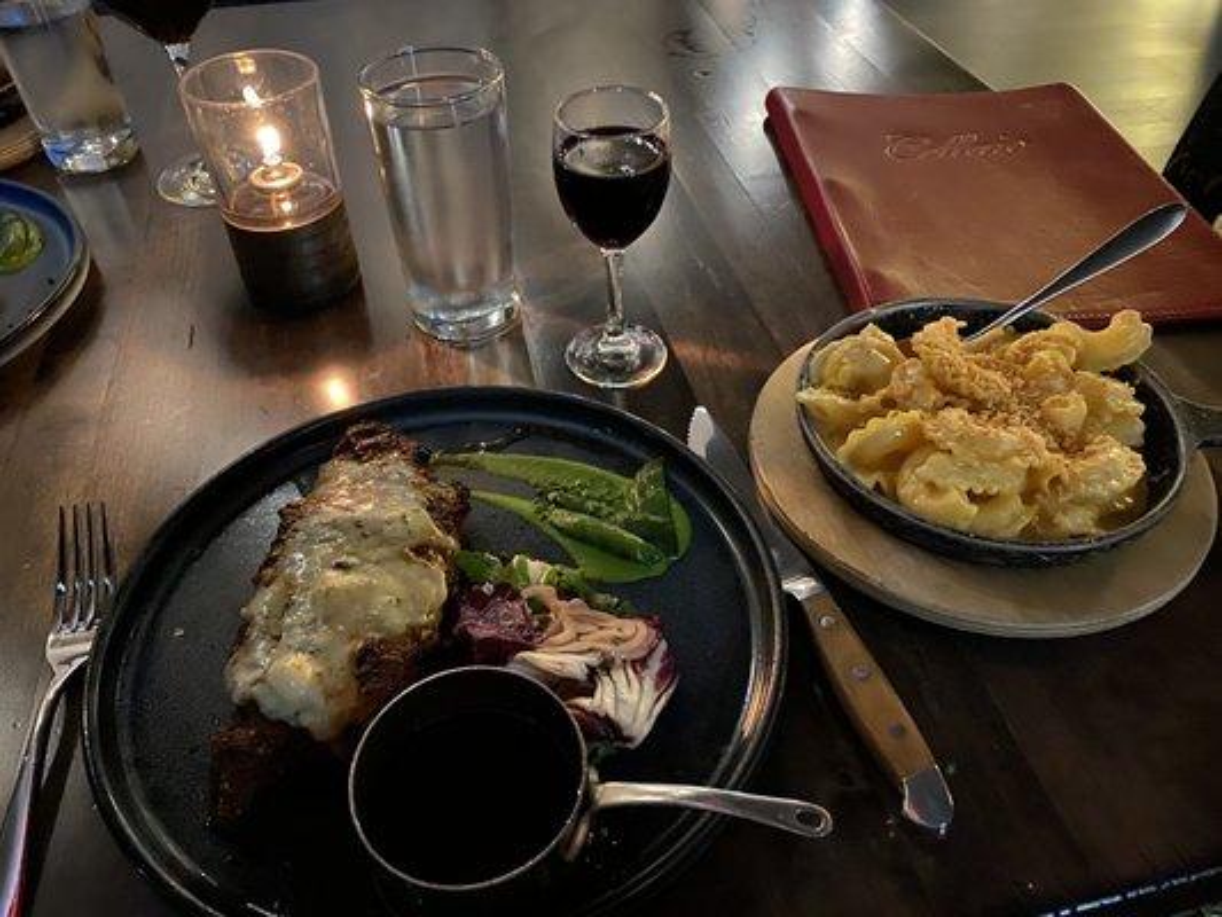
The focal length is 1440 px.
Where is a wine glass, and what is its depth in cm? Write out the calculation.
Position in the image: (613, 214)
Opposite edges: (611, 85), (617, 386)
Apparent span = √((617 − 611)² + (386 − 85)²) = 301 px
Actual span ≈ 14.3 cm
Depth = focal length × actual span / apparent span = 1440 × 14.3 / 301 = 68.4 cm
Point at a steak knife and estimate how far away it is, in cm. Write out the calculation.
Position in the image: (840, 647)
Opposite edges: (698, 409), (945, 831)
Apparent span = √((945 − 698)² + (831 − 409)²) = 489 px
Actual span ≈ 18.4 cm
Depth = focal length × actual span / apparent span = 1440 × 18.4 / 489 = 54.2 cm
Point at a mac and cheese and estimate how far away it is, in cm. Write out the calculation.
Position in the image: (991, 425)
Opposite edges: (799, 397), (1138, 443)
Apparent span = √((1138 − 799)² + (443 − 397)²) = 342 px
Actual span ≈ 14.8 cm
Depth = focal length × actual span / apparent span = 1440 × 14.8 / 342 = 62.3 cm
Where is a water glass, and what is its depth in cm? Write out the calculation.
Position in the image: (448, 184)
Opposite edges: (425, 49), (473, 342)
Apparent span = √((473 − 425)² + (342 − 49)²) = 297 px
Actual span ≈ 15.1 cm
Depth = focal length × actual span / apparent span = 1440 × 15.1 / 297 = 73.2 cm
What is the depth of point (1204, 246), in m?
0.770
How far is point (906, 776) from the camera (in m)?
0.521
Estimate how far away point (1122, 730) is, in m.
0.551
